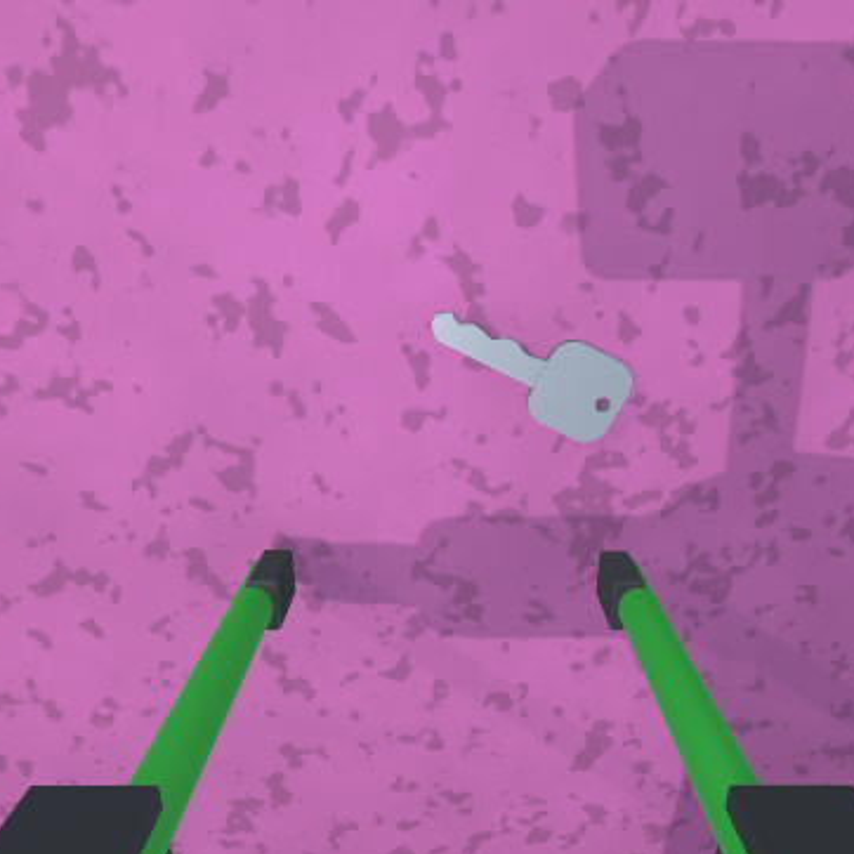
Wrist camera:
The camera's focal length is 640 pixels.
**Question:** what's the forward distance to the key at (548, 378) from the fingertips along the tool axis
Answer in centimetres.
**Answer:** 0.7 cm

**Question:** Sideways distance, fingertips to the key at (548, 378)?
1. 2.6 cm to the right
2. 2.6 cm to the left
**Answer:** 1

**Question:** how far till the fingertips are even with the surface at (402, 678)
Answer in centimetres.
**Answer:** 0.8 cm

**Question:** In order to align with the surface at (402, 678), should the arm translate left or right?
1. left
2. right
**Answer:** 1

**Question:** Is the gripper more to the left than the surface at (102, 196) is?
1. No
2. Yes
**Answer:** 1

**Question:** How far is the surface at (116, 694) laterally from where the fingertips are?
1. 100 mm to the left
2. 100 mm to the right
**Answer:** 1

